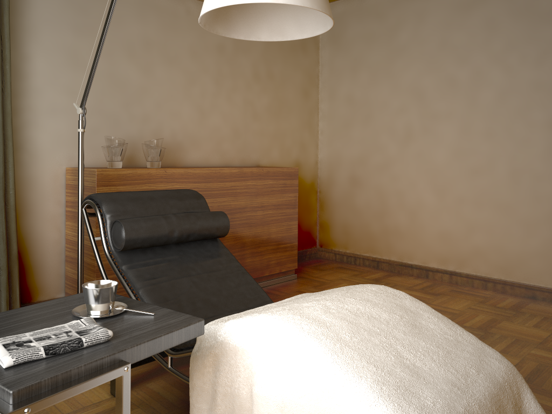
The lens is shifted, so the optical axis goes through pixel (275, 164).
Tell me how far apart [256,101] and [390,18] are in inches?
53.9

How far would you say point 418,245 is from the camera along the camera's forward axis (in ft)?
13.0

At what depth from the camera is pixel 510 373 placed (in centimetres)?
137

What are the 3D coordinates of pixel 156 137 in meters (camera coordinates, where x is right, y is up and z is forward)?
(-0.85, 0.19, 3.39)

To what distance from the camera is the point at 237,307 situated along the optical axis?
1984 millimetres

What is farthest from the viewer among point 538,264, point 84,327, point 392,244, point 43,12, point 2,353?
point 392,244

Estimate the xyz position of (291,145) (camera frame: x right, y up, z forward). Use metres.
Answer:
(0.14, 0.17, 4.41)

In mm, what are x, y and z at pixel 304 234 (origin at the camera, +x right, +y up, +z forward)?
(271, -676, 4555)

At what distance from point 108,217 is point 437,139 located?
2733 mm

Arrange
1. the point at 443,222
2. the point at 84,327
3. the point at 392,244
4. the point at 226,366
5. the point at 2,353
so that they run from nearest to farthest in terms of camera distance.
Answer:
the point at 2,353 < the point at 84,327 < the point at 226,366 < the point at 443,222 < the point at 392,244

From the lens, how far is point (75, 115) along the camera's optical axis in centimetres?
298

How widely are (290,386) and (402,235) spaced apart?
3.01 meters

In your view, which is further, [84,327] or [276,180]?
[276,180]

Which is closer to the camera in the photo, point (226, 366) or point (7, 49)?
point (226, 366)

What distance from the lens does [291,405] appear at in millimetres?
1217

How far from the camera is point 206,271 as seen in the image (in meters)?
2.11

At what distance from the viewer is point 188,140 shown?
11.8 ft

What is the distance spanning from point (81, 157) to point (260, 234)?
5.19 ft

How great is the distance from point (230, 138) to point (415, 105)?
156 centimetres

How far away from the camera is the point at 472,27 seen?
3.64 m

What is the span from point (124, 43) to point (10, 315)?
2.27 m

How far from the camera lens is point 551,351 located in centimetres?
242

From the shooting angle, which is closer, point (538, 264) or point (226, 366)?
point (226, 366)
